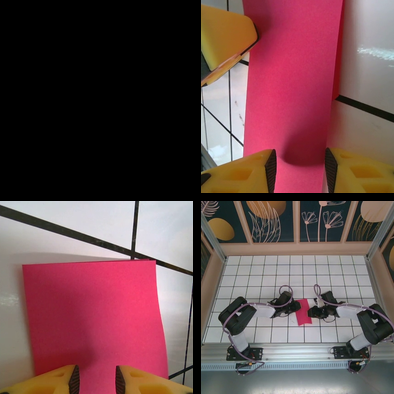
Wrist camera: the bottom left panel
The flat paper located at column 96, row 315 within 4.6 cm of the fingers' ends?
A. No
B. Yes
B
